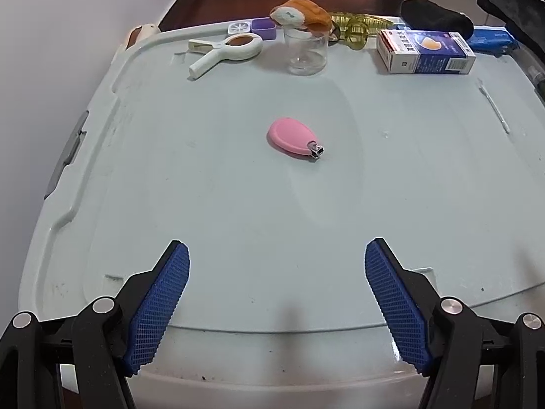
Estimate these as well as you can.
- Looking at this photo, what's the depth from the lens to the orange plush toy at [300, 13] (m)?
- 0.279 meters.
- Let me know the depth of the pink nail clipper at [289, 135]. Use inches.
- 10.5 inches.
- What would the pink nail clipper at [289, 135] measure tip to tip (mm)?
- 52 millimeters.
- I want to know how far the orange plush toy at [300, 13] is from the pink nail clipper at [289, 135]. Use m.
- 0.128 meters.
